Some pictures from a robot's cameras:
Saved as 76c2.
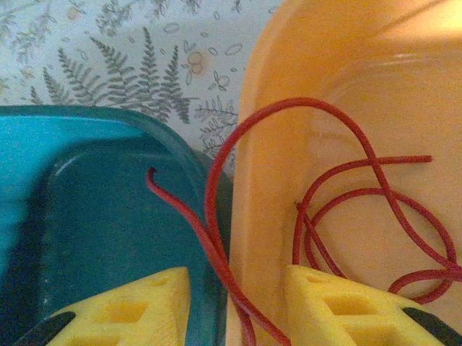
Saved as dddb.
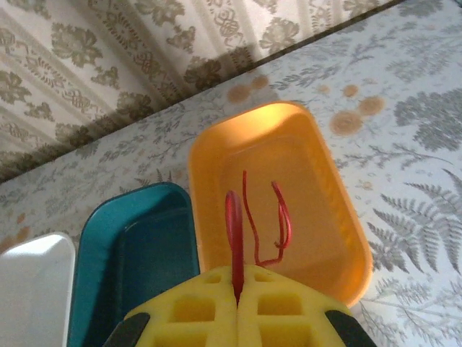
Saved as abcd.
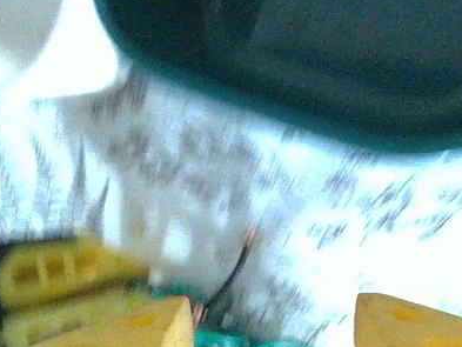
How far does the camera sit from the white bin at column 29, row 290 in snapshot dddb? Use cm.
44
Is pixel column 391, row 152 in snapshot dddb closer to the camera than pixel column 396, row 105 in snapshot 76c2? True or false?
false
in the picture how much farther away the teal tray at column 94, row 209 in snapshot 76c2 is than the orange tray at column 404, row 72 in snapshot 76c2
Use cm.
6
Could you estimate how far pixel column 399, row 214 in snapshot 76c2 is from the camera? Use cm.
13
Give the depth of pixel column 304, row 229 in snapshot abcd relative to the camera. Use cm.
20
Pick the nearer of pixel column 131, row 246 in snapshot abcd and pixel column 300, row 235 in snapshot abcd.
pixel column 300, row 235 in snapshot abcd
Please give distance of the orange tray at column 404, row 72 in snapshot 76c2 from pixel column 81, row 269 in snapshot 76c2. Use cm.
22
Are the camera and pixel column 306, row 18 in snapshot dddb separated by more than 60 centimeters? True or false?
false
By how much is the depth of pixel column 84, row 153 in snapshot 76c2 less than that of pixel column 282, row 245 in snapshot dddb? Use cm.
15
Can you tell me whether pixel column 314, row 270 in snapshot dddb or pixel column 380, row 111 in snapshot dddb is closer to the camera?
pixel column 314, row 270 in snapshot dddb
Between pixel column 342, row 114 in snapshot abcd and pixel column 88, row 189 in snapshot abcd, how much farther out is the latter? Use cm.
7
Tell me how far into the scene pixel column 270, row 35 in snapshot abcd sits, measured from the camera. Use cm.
20
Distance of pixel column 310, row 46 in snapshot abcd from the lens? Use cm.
19
